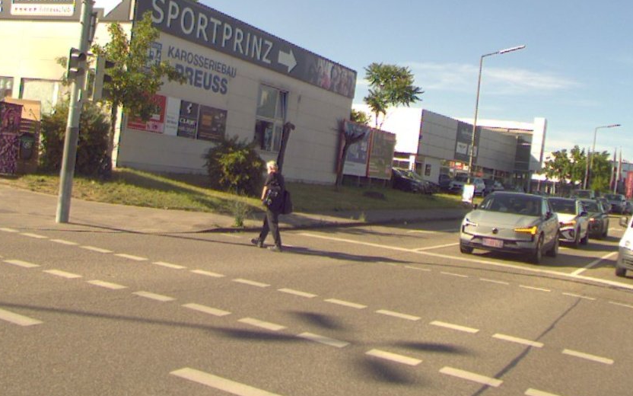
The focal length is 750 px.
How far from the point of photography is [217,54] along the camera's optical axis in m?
28.1

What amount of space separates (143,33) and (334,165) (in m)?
19.3

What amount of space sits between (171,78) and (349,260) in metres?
9.24

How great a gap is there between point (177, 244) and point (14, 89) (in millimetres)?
15456

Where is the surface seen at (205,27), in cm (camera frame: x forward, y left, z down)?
(2692, 404, -597)

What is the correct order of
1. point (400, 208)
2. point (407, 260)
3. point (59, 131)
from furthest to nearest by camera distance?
point (400, 208), point (59, 131), point (407, 260)

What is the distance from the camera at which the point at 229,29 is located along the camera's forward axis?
93.4 feet

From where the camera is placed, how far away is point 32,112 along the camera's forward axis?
20.6 m

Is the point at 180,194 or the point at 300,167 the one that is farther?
the point at 300,167

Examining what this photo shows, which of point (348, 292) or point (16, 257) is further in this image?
point (348, 292)

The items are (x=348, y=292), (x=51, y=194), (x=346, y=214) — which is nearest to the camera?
(x=348, y=292)

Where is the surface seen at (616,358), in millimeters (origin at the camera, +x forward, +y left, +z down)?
(8593, -3224, 1662)

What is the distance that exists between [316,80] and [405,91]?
9.10m

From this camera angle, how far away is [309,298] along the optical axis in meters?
9.56

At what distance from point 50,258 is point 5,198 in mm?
7860

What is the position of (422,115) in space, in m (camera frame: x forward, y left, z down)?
(57.01, -7.78, -5.98)

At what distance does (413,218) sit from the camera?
29203 millimetres

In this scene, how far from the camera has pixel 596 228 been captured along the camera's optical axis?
3074cm

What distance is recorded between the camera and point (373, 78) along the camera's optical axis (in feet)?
144

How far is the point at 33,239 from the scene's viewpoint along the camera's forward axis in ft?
38.7

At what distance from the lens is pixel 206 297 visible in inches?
345

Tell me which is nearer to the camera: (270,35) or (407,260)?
(407,260)

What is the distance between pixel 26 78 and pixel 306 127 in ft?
45.7
